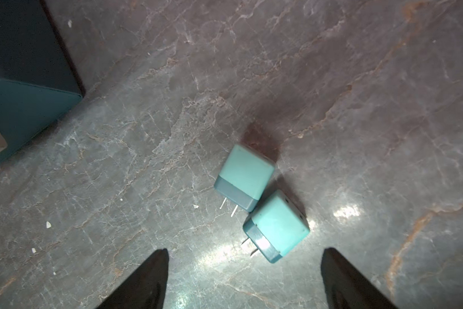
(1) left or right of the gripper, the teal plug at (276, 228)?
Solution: Right
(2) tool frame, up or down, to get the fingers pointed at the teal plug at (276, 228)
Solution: Down
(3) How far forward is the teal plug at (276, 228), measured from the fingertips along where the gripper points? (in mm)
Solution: Approximately 56 mm
